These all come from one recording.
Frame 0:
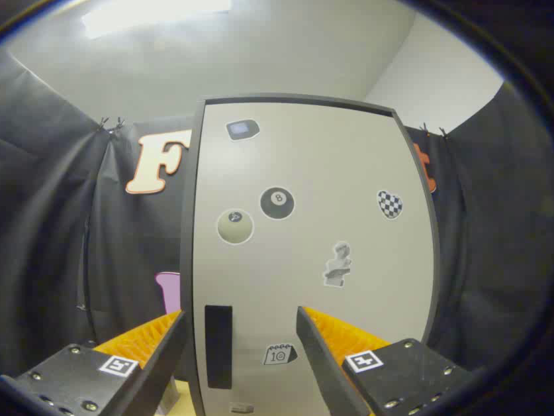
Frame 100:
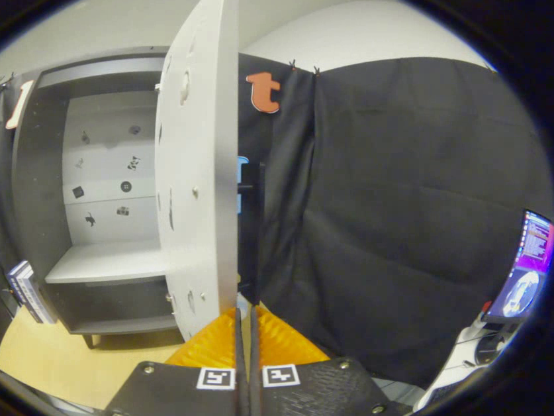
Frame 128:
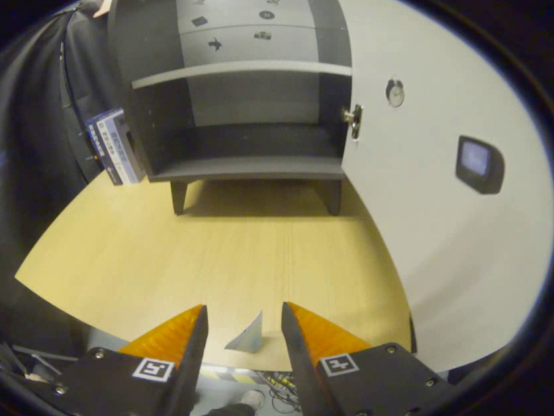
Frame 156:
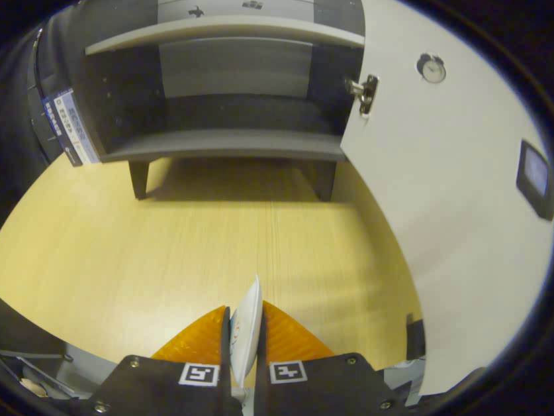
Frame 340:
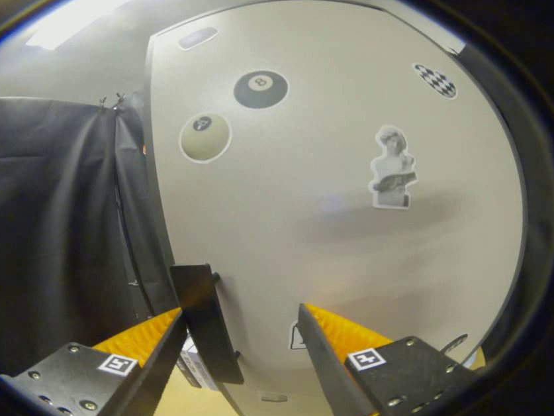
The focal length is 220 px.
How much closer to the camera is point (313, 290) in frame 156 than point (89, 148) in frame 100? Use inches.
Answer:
8.6
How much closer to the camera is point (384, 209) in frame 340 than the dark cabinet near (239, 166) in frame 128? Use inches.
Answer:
10.1
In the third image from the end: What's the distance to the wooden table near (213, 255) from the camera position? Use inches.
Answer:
14.4
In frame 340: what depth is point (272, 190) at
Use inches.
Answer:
5.3
